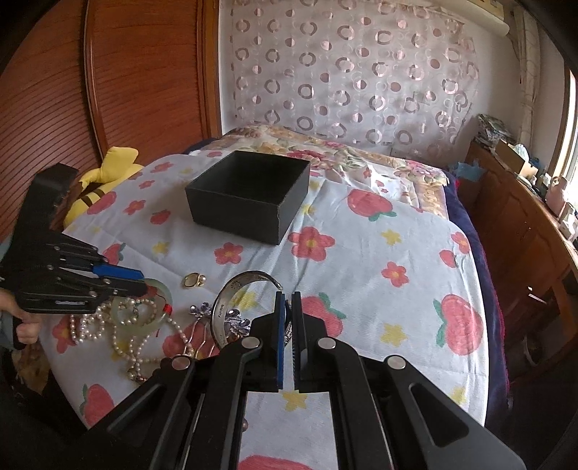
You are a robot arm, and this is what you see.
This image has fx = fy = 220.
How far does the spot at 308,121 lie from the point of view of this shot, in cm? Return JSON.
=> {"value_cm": 185.9}
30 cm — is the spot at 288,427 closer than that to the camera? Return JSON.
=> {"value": true}
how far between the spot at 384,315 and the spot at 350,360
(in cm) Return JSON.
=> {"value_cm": 15.4}
